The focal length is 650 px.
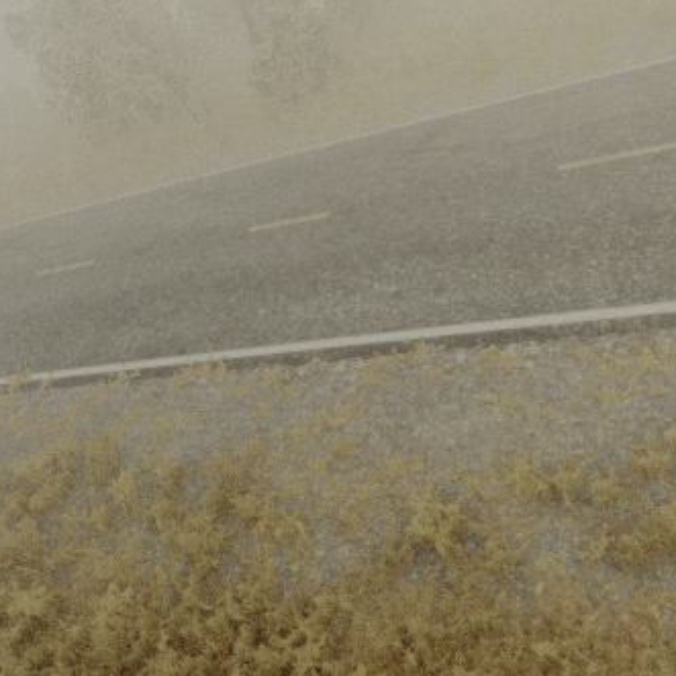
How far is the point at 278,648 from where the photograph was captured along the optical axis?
724 cm

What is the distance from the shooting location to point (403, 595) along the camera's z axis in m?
7.20

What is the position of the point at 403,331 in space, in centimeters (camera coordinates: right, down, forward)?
(88, -14, 976)

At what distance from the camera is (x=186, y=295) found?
40.1 ft

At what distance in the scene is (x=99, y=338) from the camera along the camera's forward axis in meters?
12.1

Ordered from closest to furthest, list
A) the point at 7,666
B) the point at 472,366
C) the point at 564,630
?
the point at 564,630 < the point at 7,666 < the point at 472,366

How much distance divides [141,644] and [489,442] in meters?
4.52

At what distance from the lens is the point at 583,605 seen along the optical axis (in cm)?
670

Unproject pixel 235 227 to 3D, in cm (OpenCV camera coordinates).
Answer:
(-221, -238, 1358)

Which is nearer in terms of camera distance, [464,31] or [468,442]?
[468,442]

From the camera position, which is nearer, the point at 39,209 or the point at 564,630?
the point at 564,630

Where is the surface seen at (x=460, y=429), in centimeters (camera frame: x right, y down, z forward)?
(141, 105, 841)

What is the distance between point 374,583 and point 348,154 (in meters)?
9.98

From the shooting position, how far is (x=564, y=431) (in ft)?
26.2

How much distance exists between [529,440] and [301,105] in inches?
535

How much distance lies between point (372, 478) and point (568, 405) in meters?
2.43

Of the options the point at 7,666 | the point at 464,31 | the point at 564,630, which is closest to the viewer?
the point at 564,630

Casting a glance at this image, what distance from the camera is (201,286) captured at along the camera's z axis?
12.3 metres

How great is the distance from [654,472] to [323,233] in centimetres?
687

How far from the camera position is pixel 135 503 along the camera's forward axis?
29.4ft

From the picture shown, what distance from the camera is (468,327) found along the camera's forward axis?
372 inches

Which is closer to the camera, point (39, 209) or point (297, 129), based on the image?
point (297, 129)

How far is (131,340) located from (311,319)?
11.7 ft
